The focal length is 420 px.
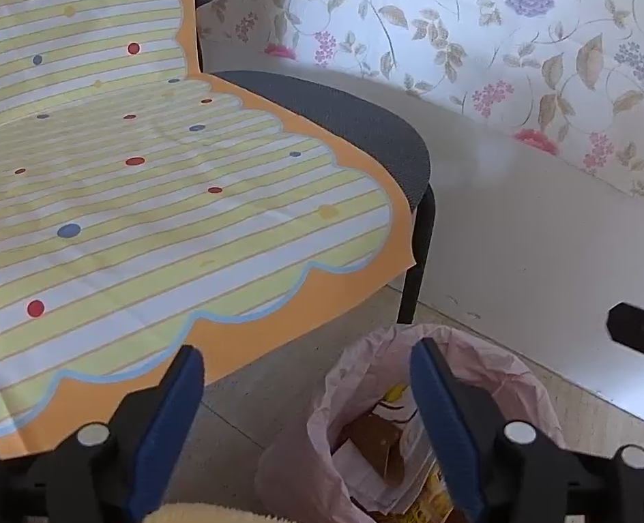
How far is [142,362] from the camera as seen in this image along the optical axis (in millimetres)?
187

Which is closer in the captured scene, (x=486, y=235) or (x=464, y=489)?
(x=464, y=489)

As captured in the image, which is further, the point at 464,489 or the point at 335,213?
the point at 335,213

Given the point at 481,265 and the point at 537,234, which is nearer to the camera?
the point at 537,234

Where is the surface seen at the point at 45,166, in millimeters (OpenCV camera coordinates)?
(-217, -74, 273)

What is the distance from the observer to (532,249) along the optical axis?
669 millimetres

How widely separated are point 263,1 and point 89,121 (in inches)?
19.89

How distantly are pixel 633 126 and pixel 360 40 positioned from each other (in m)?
0.465

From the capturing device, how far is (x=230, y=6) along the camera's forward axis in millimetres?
730

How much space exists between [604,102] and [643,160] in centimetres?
10.8

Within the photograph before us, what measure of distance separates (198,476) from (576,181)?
0.725 m

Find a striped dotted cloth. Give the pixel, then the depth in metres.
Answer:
(35, 131), 0.327 metres

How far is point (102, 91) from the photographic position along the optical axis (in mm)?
416

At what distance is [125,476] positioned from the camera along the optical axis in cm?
6.5

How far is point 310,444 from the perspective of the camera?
33.2cm

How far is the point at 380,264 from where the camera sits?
0.288m

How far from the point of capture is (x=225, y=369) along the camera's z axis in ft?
0.697

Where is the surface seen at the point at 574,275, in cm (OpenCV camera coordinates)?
(44.3, 2.8, 64.4)
